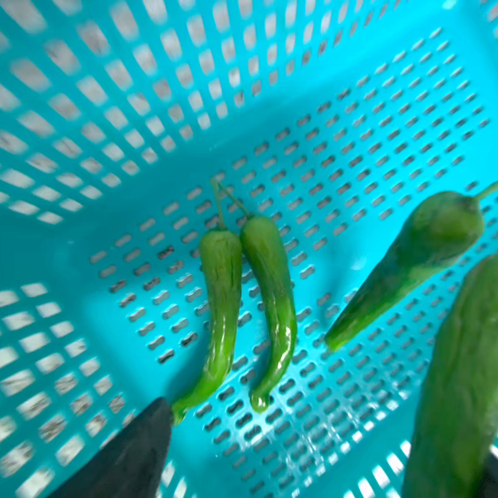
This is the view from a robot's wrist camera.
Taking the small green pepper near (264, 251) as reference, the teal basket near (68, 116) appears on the left side in the photo.
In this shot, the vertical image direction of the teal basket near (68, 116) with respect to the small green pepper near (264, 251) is up.
